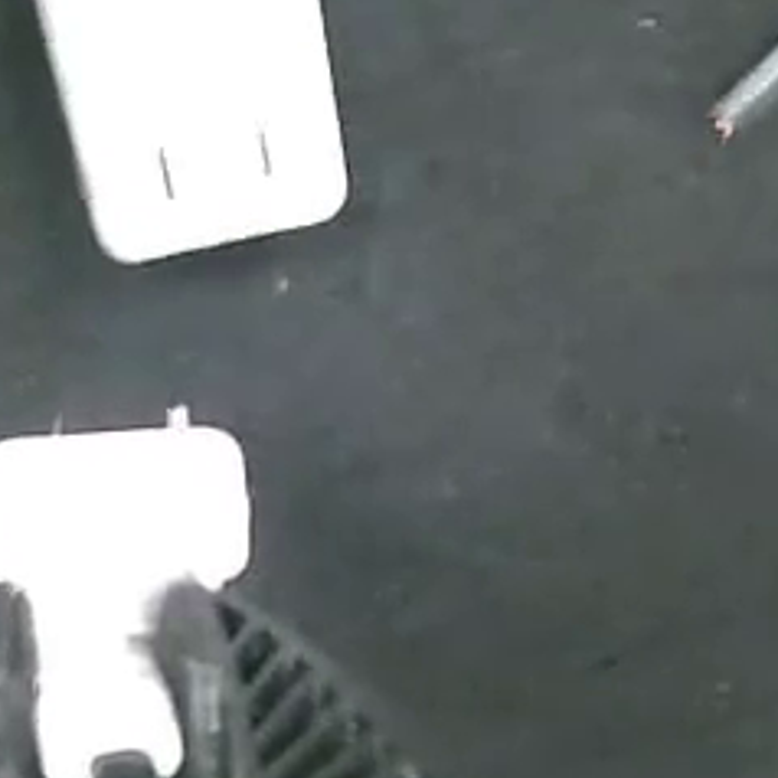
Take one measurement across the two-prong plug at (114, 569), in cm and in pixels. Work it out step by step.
Real span ≈ 3.0 cm
Edges: (105, 433), (128, 750)
Span in pixels = √((128 - 105)² + (750 - 433)²) = 318 px
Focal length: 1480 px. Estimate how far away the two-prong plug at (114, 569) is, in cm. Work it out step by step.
Distance = focal length × real span / span in pixels = 1480 × 3.0 / 318 = 14.0 cm
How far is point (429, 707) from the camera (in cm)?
22.5
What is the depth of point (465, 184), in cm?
19.6
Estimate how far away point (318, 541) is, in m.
0.213
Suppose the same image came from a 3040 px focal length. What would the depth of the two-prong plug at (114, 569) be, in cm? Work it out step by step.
Distance = focal length × real span / span in pixels = 3040 × 3.0 / 318 = 28.7 cm
